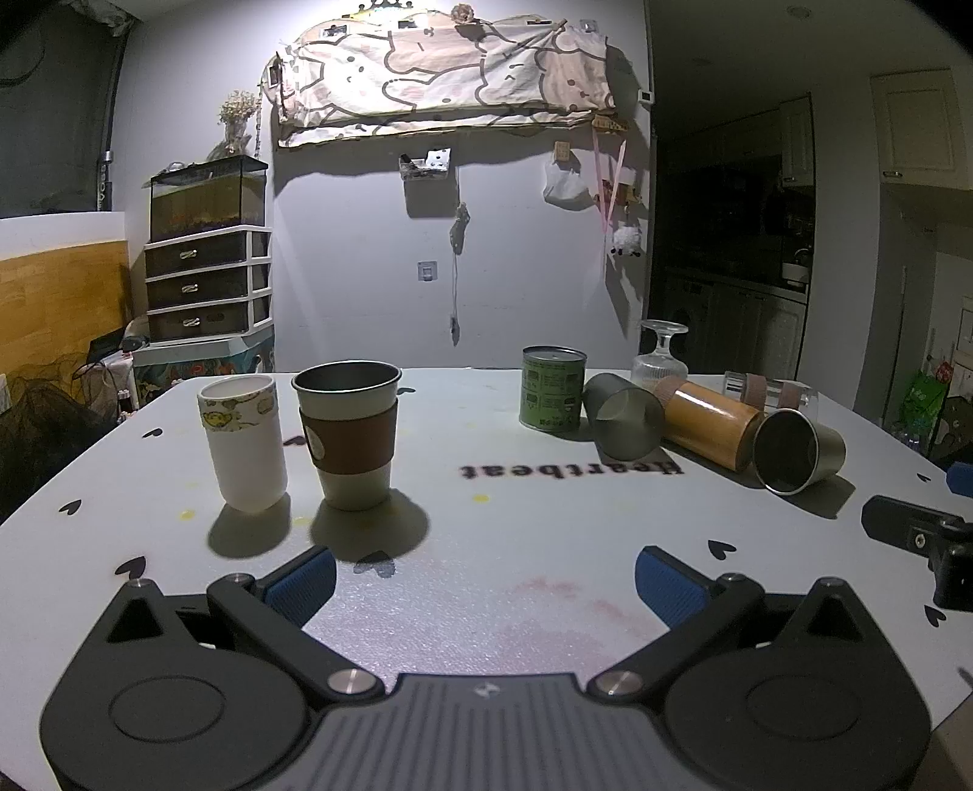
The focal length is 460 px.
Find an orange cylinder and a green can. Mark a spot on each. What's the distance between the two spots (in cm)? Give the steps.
Orange cylinder: pixel (711, 424), depth: about 40.4 cm
Green can: pixel (552, 380), depth: about 46.9 cm
Difference in the image plane: about 15.7 cm
Depth difference = 46.9 - 40.4 = 6.5 cm
Total distance = sqrt(difference in the image plane^2 + depth difference^2) = sqrt(15.7^2 + 6.5^2) = 17.0 cm
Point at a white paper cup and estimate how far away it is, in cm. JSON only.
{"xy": [238, 407], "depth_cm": 28.2}
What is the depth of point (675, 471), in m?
0.41
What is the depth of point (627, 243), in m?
1.14
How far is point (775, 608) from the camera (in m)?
0.08
